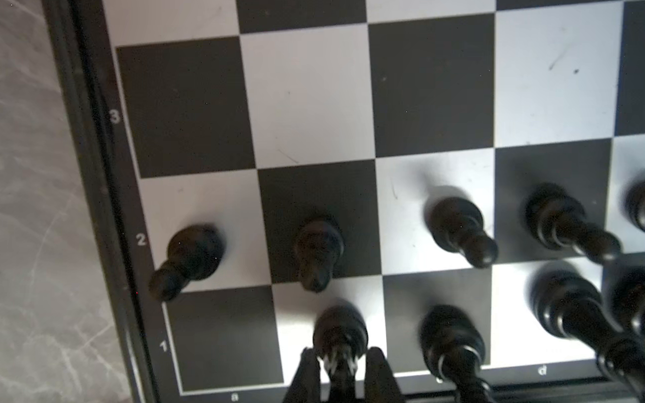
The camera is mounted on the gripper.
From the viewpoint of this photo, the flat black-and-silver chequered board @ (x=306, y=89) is ten centimetres away.
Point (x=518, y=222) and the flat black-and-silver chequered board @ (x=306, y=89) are eight centimetres apart.
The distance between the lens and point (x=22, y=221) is thirteen centimetres.
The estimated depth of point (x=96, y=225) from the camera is eleven centimetres.
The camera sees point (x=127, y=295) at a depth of eleven centimetres.
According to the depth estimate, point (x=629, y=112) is nine centimetres from the camera.
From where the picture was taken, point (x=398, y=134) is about ten centimetres away.
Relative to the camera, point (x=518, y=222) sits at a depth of ten centimetres.
